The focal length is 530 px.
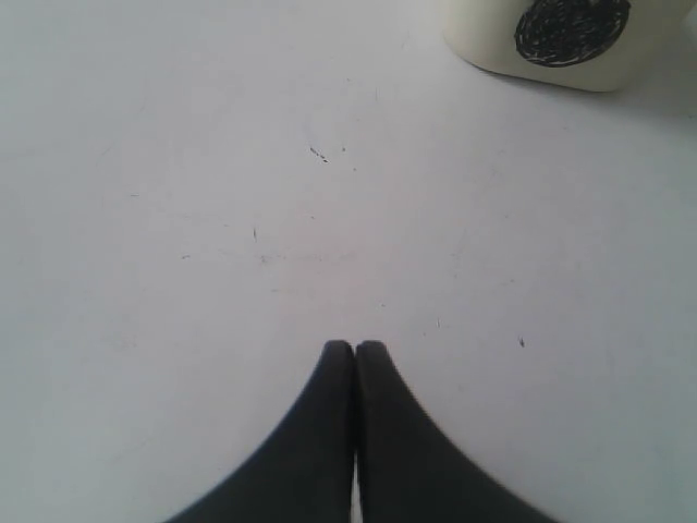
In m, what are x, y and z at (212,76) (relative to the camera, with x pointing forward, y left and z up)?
(0.375, 0.093, 0.112)

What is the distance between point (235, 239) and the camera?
288 millimetres

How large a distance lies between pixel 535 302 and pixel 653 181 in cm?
16.4

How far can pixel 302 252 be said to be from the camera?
29.1 cm

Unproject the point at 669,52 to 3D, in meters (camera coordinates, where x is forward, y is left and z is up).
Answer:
(0.497, -0.296, 0.169)

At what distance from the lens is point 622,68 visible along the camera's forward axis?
42.4cm

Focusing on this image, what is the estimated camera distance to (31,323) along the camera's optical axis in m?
0.233

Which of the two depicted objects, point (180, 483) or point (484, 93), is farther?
point (484, 93)

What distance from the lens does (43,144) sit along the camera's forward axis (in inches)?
12.08

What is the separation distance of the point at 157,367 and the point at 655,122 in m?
0.414

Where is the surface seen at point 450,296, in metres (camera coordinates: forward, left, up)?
(0.291, -0.056, -0.032)

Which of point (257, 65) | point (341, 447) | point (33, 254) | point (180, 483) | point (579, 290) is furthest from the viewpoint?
point (257, 65)

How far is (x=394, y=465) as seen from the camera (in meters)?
0.070

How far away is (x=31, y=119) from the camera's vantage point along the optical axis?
318 millimetres

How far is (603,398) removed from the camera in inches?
10.61

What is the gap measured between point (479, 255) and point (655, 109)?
24.7 cm

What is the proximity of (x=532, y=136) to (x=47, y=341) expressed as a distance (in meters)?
0.333

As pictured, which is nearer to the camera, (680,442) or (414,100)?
(680,442)

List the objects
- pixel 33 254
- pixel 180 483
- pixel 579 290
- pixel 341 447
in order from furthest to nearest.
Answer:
pixel 579 290
pixel 33 254
pixel 180 483
pixel 341 447

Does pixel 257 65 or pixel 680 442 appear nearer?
pixel 680 442

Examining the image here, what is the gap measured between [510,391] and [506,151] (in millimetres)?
184

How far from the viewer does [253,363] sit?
0.240 metres

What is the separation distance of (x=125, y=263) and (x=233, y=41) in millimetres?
212
